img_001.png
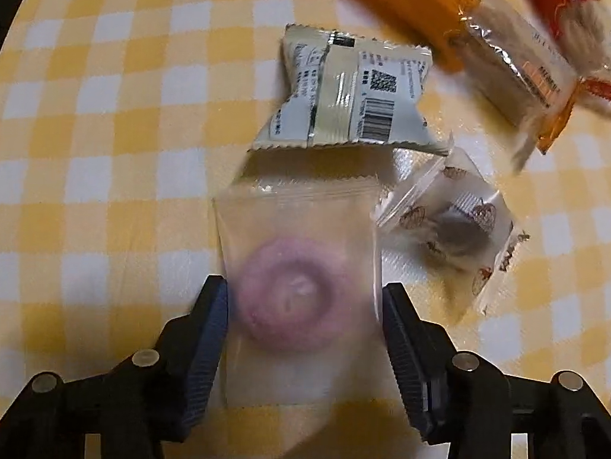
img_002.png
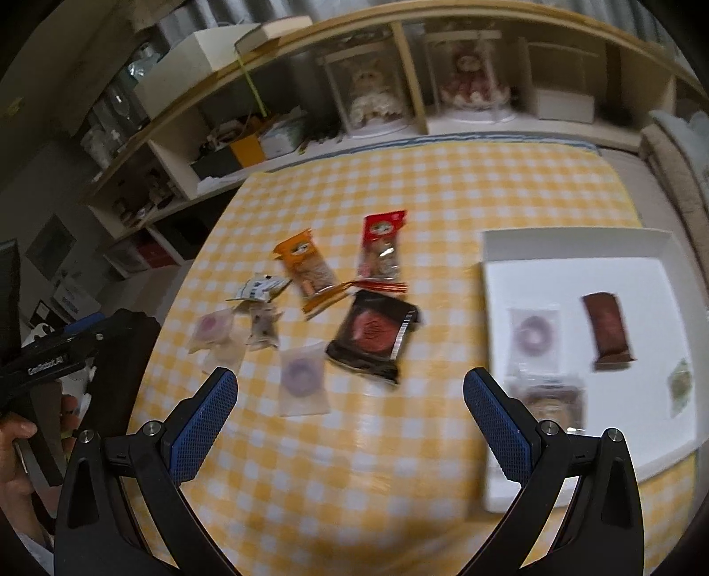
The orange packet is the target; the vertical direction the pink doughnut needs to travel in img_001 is up.
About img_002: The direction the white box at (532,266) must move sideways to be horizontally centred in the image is left.
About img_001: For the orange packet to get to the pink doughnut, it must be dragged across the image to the left.
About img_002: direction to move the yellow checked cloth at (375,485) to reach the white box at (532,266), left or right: right
